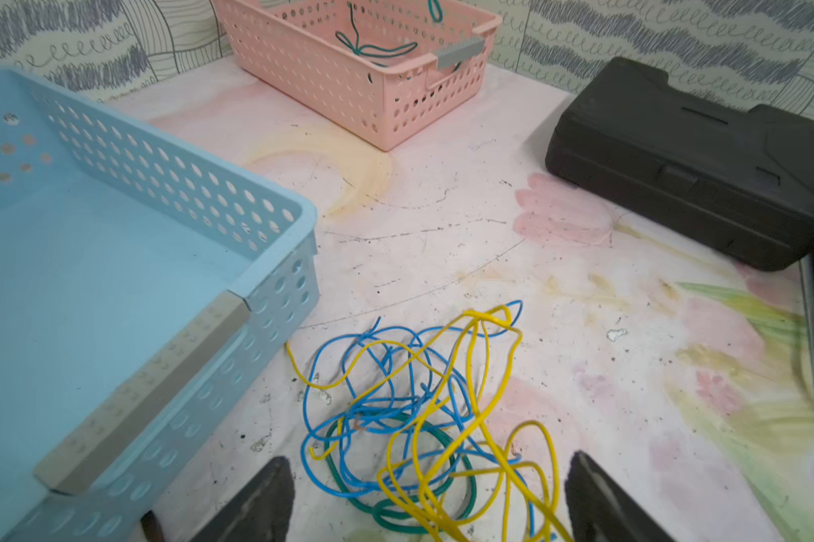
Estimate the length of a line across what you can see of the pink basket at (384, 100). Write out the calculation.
Real size ~ 30.4 cm
Edge pixels: (244, 69), (484, 69)
Apparent size = 484 - 244 = 240 px
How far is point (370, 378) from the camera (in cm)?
22.2
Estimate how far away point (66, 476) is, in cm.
10.9
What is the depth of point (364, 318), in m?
0.248
